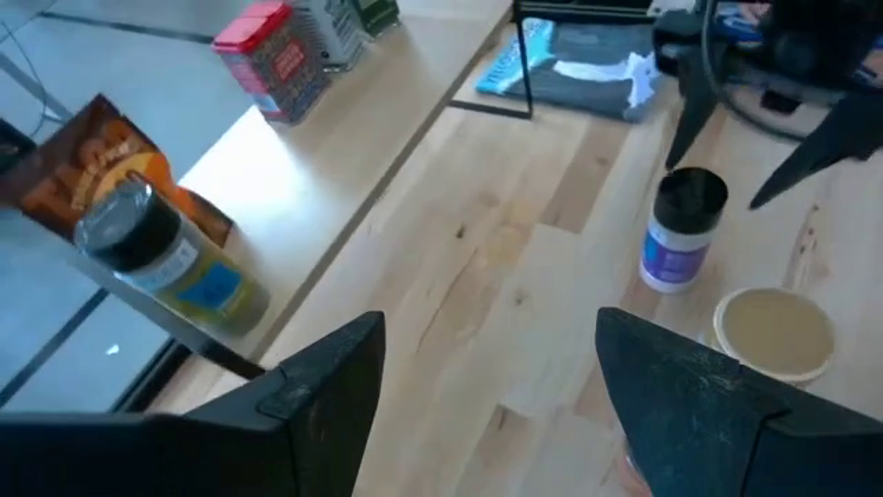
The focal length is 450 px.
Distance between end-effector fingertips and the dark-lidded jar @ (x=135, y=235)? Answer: 18.9 centimetres
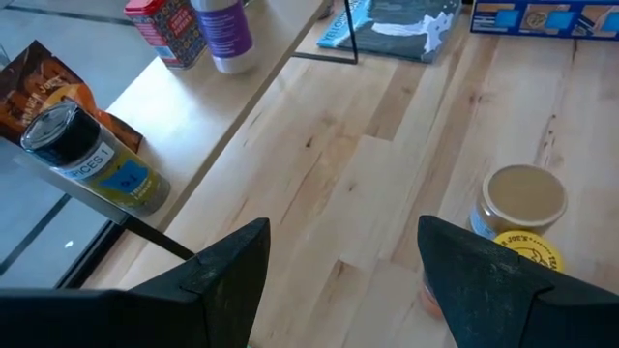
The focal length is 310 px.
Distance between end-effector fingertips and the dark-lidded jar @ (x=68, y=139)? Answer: 20.2 centimetres
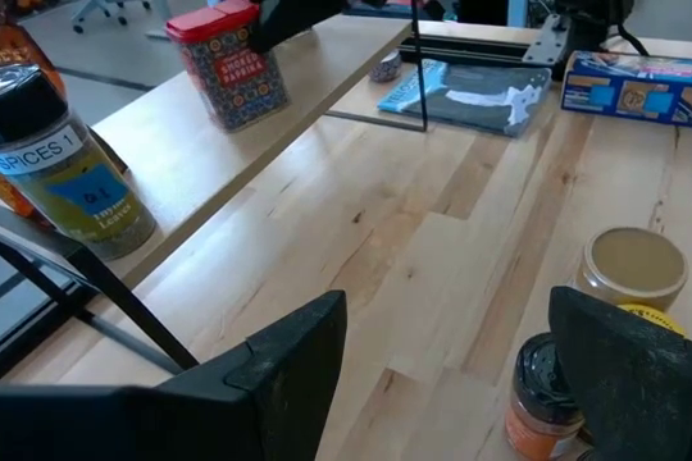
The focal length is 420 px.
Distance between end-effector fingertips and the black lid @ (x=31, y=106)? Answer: 21.7 centimetres
